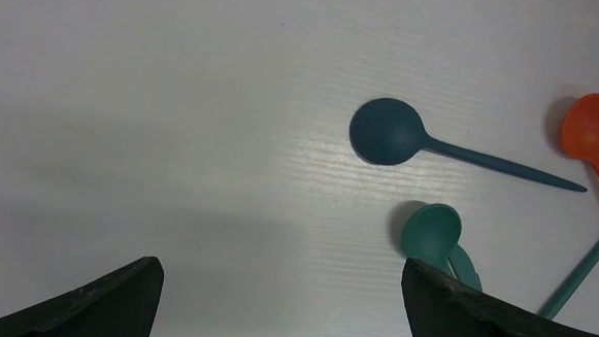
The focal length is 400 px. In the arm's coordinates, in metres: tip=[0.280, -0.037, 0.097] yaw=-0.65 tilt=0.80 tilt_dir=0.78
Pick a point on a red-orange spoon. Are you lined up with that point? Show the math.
Red-orange spoon: at (589, 121)
Spot straight below the gripper: (261, 232)
Gap right in the picture ≈ 0.215 m
Gap up in the picture ≈ 0.072 m
Picture right, in the arm's axes = (cos(yaw), sin(yaw)) = (cos(-0.65), sin(-0.65)) = (0.796, -0.605)
Picture up, in the arm's axes = (-sin(yaw), cos(yaw)) = (0.605, 0.796)
Move = gap right · picture right + gap up · picture up = 0.215 · (0.796, -0.605) + 0.072 · (0.605, 0.796) = (0.215, -0.073) m
New position = tip + move = (0.280, -0.037) + (0.215, -0.073) = (0.495, -0.110) m
Distance to move = √(0.215² + (-0.073)²) = 0.227 m
Lined up (within 0.02 m)? 0.227 ≥ 0.02, so no
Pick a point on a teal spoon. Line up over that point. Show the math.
Teal spoon: at (573, 280)
Spot straight below the gripper: (261, 232)
Gap right in the picture ≈ 0.224 m
Gap up in the picture ≈ -0.040 m
Picture right, in the arm's axes = (cos(yaw), sin(yaw)) = (cos(-0.65), sin(-0.65)) = (0.796, -0.605)
Picture up, in the arm's axes = (-sin(yaw), cos(yaw)) = (0.605, 0.796)
Move = gap right · picture right + gap up · picture up = 0.224 · (0.796, -0.605) + (-0.040) · (0.605, 0.796) = (0.154, -0.167) m
New position = tip + move = (0.280, -0.037) + (0.154, -0.167) = (0.434, -0.204) m
Distance to move = √(0.154² + (-0.167)²) = 0.227 m
Lined up already (within 0.02 m)? 0.227 ≥ 0.02, so no
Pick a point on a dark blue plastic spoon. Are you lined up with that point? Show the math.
Dark blue plastic spoon: at (388, 131)
Spot straight below the gripper: (261, 232)
Gap right in the picture ≈ 0.076 m
Gap up in the picture ≈ 0.062 m
Picture right, in the arm's axes = (cos(yaw), sin(yaw)) = (cos(-0.65), sin(-0.65)) = (0.796, -0.605)
Picture up, in the arm's axes = (-sin(yaw), cos(yaw)) = (0.605, 0.796)
Move = gap right · picture right + gap up · picture up = 0.076 · (0.796, -0.605) + 0.062 · (0.605, 0.796) = (0.098, 0.003) m
New position = tip + move = (0.280, -0.037) + (0.098, 0.003) = (0.378, -0.034) m
Distance to move = √(0.098² + 0.003²) = 0.098 m
Lined up (within 0.02 m)? 0.098 ≥ 0.02, so no
